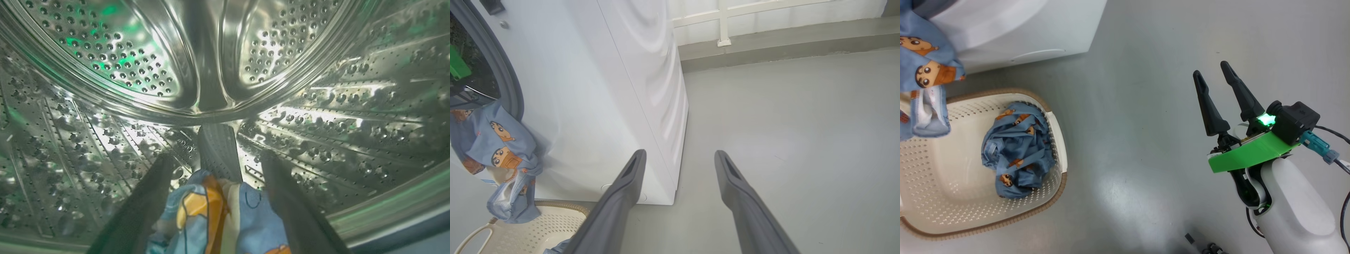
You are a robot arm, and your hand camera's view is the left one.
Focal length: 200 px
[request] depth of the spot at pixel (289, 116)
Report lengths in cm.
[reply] 33 centimeters
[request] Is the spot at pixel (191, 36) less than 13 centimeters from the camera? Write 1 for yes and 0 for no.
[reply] 0
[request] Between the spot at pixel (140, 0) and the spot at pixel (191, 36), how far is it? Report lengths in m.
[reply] 0.07 meters
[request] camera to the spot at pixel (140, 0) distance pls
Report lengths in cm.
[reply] 25 centimeters
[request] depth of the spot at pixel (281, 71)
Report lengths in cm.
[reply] 35 centimeters
